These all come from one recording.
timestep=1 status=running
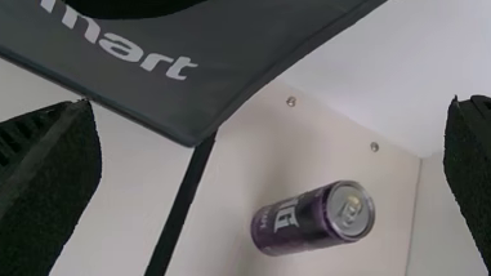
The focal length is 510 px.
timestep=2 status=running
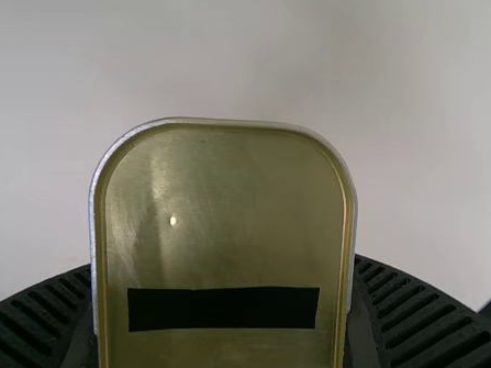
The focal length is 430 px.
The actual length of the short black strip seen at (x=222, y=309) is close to 41 mm.
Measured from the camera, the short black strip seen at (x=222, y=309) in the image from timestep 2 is 94 mm away.
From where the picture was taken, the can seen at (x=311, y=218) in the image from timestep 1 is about 468 mm away.
